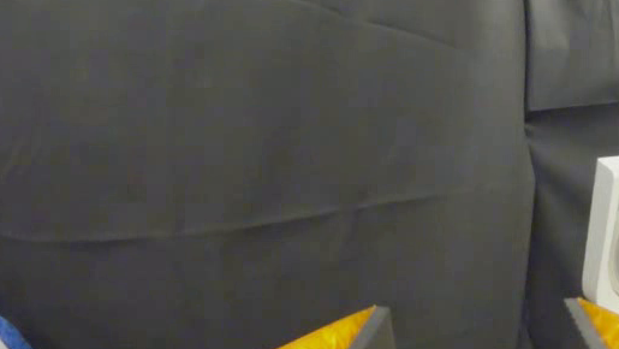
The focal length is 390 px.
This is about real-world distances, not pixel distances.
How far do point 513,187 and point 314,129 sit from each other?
2.197 ft

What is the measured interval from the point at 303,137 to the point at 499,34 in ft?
2.47

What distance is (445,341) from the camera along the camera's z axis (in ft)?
2.75

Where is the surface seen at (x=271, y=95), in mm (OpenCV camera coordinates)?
(-69, -143, 630)

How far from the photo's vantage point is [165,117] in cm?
54.5

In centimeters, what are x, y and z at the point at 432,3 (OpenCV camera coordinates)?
(27.0, -47.8, 82.0)

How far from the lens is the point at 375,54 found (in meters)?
0.74

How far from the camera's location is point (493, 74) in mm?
948

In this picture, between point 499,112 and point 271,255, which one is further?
point 499,112

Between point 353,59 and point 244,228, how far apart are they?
40.3 centimetres

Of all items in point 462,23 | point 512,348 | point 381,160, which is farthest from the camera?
point 512,348

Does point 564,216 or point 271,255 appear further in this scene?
point 564,216

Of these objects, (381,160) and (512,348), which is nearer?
(381,160)

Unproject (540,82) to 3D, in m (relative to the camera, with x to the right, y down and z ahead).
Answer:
(0.677, -0.318, 0.963)

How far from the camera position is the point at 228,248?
603mm

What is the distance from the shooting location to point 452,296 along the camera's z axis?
85.2 cm

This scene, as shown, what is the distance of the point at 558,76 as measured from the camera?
2.973 ft

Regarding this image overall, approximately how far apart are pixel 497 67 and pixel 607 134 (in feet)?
1.27

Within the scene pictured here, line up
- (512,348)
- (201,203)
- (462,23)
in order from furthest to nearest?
(512,348) > (462,23) > (201,203)

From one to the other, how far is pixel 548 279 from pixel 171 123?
3.572 ft

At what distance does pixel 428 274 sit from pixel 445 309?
13.0 centimetres

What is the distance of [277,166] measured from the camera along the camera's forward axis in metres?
0.64

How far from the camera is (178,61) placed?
1.790 feet
